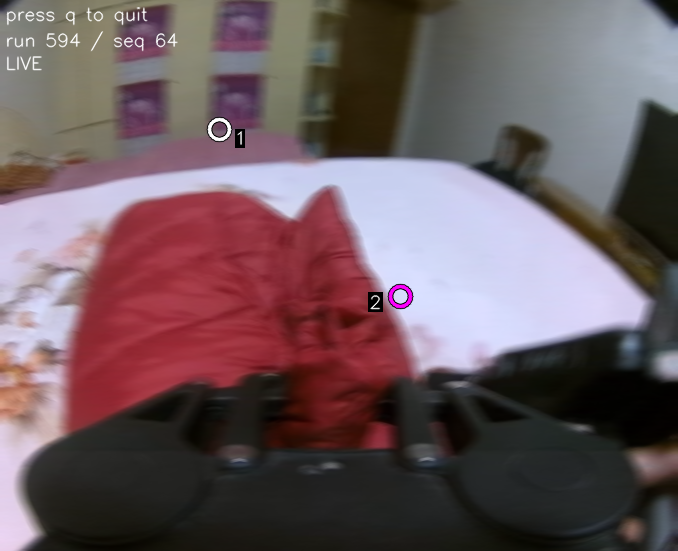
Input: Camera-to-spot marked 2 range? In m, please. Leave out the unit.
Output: 0.33
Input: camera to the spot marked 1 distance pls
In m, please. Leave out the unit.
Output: 1.99
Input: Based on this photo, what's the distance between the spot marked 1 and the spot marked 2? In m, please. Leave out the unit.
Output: 2.21
